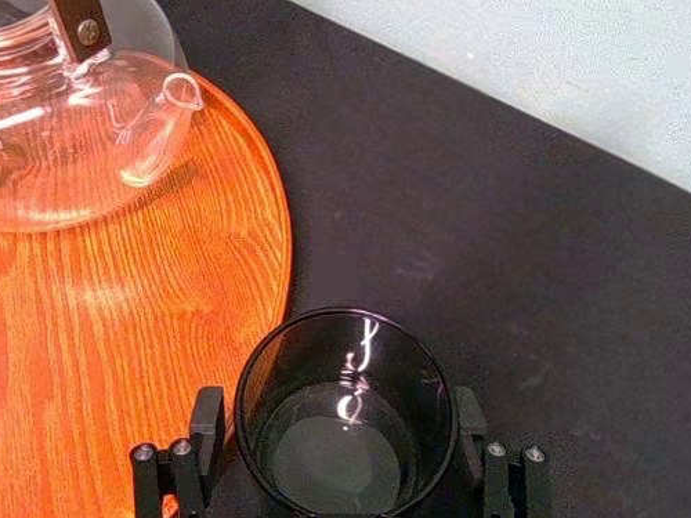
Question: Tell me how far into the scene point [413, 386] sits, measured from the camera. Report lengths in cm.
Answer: Estimated at 18.7 cm.

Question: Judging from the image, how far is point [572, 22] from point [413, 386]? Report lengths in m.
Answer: About 0.212 m, straight-line.

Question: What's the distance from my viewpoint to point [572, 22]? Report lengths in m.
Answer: Close to 0.282 m.

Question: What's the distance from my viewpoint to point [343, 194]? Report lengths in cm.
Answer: That's 28.6 cm.

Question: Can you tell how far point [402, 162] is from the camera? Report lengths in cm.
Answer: Somewhere near 30.1 cm.

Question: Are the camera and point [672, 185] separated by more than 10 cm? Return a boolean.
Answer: true

